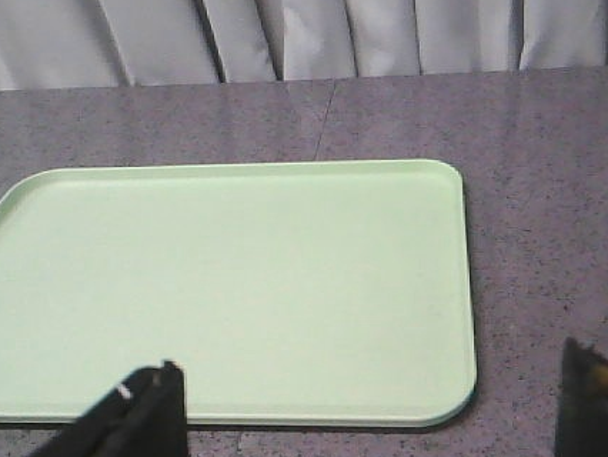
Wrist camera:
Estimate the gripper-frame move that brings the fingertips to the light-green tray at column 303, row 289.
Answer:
Left 3.9 cm, down 13.8 cm, forward 32.6 cm.
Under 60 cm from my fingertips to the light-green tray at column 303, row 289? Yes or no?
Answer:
Yes.
